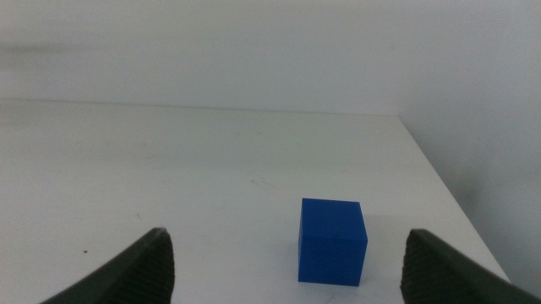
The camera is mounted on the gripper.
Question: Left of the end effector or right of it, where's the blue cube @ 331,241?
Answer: Right.

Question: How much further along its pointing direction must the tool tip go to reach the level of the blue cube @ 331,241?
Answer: 146 millimeters.

